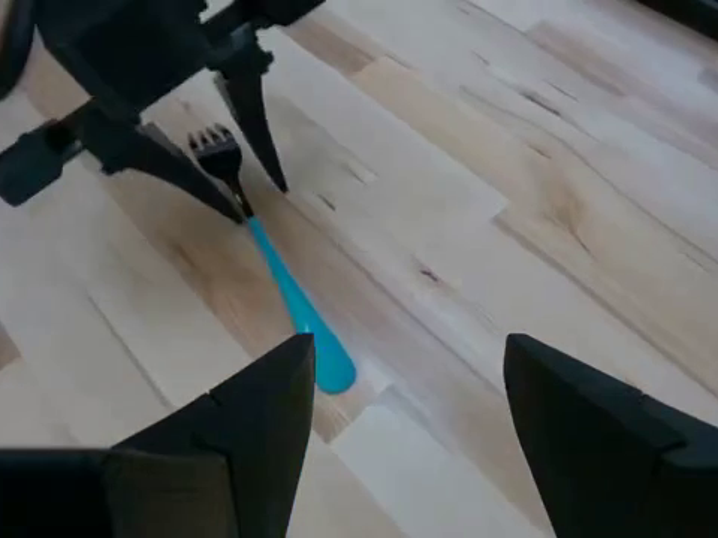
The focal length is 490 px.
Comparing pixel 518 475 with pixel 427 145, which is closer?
pixel 518 475

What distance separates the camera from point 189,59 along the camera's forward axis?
0.642 ft

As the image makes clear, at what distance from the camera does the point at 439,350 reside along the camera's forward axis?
9.99 inches

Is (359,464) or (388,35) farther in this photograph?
(388,35)

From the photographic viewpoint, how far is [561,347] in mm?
252

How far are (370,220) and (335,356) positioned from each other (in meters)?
0.087

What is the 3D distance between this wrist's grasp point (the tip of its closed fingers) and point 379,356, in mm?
147

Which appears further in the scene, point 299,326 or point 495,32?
point 495,32

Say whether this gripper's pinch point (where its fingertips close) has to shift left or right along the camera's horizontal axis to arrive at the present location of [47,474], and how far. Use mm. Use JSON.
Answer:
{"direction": "left", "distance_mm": 36}

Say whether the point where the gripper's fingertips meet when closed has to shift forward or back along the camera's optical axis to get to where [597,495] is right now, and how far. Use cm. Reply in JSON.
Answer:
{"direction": "back", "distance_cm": 3.8}

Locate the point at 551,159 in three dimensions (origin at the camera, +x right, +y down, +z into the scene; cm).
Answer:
(12.4, -7.1, 31.1)

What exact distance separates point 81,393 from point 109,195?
0.126 metres

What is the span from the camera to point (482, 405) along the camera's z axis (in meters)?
0.240

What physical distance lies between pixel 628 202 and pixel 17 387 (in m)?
0.358

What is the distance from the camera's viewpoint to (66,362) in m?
0.257

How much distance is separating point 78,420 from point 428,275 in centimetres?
19.5

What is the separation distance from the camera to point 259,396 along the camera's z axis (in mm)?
73

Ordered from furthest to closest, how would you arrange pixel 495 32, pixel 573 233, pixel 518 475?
pixel 495 32 → pixel 573 233 → pixel 518 475

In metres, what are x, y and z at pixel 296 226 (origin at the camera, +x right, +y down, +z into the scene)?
(-0.037, -0.025, 0.293)

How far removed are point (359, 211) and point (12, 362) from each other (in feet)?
0.672

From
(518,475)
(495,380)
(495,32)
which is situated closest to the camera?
(518,475)

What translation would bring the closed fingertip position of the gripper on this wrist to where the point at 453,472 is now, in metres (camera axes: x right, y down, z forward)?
(0.031, 0.077, 0.116)

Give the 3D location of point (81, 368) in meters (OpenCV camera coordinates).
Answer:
(-0.144, 0.052, 0.255)

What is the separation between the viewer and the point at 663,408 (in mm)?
71

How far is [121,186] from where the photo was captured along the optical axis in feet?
1.020

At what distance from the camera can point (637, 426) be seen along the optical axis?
65 millimetres

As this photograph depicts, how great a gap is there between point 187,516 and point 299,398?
1.58 inches
